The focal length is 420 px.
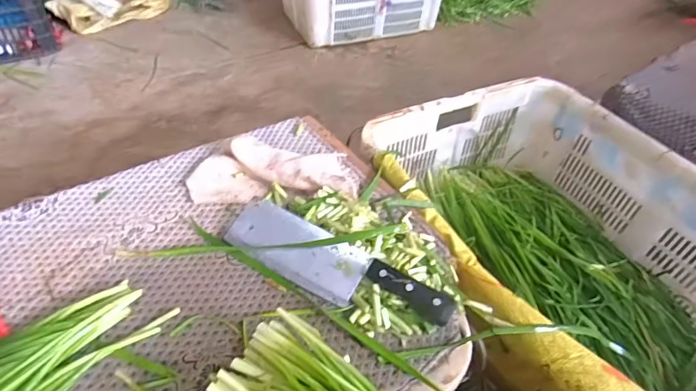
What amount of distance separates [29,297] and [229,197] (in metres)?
0.241

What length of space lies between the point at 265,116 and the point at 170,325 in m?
1.057

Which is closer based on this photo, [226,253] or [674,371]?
[226,253]

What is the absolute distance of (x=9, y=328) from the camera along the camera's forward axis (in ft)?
1.410

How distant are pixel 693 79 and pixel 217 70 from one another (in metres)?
1.508

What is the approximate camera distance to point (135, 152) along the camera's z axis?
1.255 metres

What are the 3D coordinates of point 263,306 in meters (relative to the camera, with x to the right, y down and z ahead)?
(-0.092, 0.121, 0.461)

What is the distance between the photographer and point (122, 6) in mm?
2004

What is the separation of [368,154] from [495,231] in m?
0.283

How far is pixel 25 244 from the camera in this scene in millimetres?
508

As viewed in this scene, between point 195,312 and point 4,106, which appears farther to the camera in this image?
point 4,106

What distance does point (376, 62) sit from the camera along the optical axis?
1.713 m

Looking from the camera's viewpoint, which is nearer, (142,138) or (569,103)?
(569,103)

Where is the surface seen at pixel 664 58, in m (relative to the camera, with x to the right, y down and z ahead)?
(0.764, -0.330, 1.022)

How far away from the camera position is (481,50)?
74.62 inches

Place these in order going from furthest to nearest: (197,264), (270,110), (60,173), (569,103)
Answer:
(270,110), (60,173), (569,103), (197,264)

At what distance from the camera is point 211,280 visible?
482mm

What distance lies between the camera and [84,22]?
1898mm

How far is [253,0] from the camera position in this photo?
217.0 cm

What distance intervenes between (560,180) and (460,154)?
23.3 centimetres

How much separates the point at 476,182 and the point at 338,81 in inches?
33.69

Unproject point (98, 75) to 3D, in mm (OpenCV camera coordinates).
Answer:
(-929, -446, 1572)

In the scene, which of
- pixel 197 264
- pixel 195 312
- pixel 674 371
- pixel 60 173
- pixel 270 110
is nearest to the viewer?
pixel 195 312
